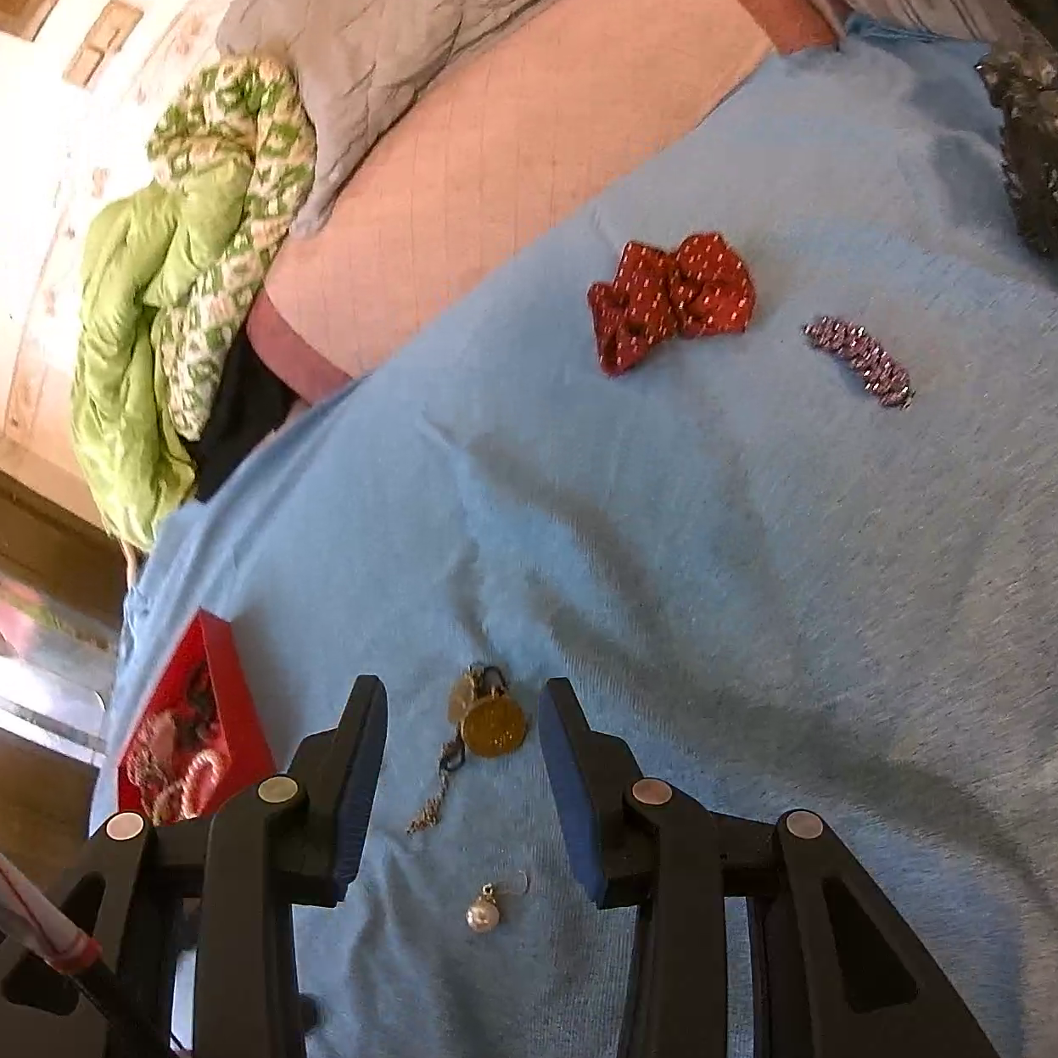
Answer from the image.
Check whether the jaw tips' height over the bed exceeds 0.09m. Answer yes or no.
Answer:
No
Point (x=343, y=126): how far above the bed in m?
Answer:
Approx. 0.210m
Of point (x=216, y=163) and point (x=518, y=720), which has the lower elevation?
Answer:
Point (x=518, y=720)
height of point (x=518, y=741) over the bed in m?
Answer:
Approx. 0.000m
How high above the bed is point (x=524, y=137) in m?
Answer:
Approx. 0.077m
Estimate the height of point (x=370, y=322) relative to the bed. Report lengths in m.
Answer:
Approx. 0.033m
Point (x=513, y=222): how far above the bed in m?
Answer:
Approx. 0.016m
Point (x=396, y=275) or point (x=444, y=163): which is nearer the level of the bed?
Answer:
Point (x=396, y=275)
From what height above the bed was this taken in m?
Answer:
Approx. 0.160m
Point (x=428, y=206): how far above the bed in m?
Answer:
Approx. 0.083m
